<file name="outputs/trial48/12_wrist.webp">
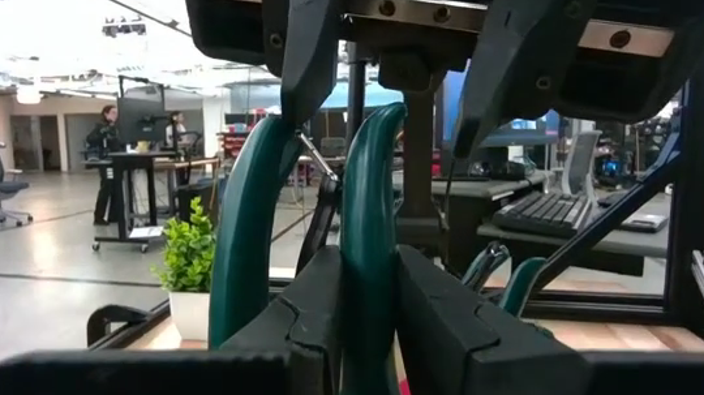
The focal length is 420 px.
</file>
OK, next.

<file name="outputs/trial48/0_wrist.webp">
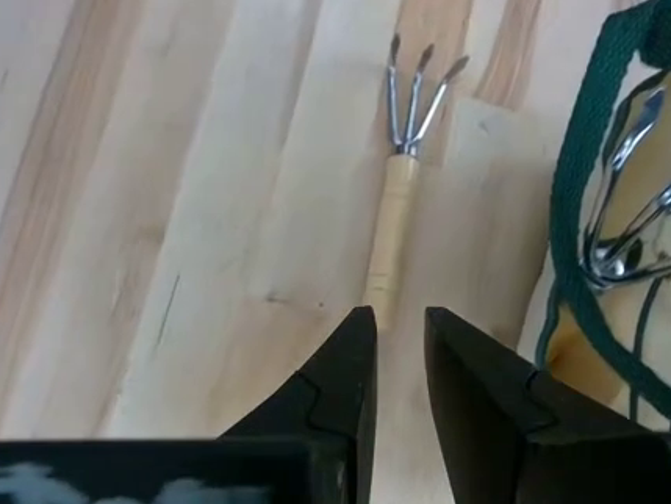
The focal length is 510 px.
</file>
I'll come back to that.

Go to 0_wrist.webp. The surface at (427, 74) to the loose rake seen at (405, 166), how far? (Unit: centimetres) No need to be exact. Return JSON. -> {"value_cm": 6}
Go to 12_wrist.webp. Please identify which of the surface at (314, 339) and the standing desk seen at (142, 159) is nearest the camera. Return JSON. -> {"value": "surface at (314, 339)"}
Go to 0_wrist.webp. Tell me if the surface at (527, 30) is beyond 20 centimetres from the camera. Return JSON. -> {"value": true}
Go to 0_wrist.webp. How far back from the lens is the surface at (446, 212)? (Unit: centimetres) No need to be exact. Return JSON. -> {"value_cm": 28}
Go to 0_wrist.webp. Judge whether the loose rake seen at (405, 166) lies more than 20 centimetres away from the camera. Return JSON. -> {"value": true}
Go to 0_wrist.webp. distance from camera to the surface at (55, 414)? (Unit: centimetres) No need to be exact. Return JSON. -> {"value_cm": 24}
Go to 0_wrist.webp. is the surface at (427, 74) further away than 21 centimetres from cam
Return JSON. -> {"value": true}
